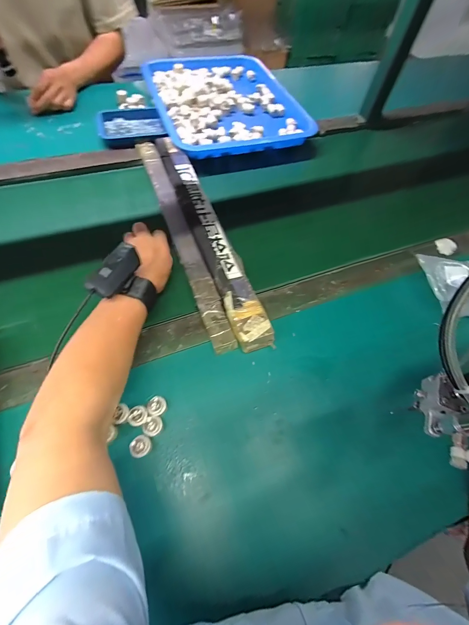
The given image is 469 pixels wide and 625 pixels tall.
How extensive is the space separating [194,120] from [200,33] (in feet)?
5.32

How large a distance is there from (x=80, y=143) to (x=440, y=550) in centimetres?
94.9

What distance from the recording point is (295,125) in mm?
680

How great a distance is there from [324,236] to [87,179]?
0.67 metres

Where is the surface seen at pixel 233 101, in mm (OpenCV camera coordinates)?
(-1, -539, 694)

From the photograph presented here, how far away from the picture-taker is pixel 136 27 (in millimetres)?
1818

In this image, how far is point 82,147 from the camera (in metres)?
0.60

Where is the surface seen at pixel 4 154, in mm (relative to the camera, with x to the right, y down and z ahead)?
(-637, -436, 753)

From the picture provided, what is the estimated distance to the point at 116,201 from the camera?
1.775 ft

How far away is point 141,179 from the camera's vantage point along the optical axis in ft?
1.83

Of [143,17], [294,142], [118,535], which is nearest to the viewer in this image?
[118,535]

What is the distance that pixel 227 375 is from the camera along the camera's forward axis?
0.44 metres

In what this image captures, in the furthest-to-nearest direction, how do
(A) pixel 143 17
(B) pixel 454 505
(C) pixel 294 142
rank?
1. (A) pixel 143 17
2. (C) pixel 294 142
3. (B) pixel 454 505

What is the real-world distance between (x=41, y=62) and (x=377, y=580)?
123.7 centimetres

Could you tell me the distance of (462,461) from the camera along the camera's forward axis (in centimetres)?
18.6

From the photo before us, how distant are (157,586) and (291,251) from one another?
0.91m

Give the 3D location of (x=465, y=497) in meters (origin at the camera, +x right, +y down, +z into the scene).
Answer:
(0.271, 0.218, 0.320)

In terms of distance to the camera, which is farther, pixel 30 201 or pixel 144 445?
pixel 30 201

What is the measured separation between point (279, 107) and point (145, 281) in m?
0.64

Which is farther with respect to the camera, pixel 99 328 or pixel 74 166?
pixel 74 166

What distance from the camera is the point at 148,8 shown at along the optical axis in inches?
70.13

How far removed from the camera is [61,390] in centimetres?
23.4

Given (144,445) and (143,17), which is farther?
(143,17)
